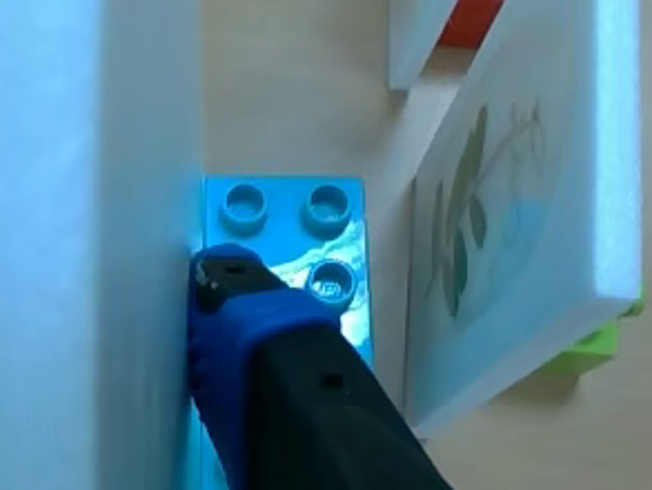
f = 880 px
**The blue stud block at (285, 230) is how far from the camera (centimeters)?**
16.2 centimeters

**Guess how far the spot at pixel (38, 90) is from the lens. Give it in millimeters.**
64 millimeters

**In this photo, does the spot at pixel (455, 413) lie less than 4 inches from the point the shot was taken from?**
no

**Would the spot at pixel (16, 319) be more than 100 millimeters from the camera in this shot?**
no

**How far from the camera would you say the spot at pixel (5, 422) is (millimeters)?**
61 millimeters

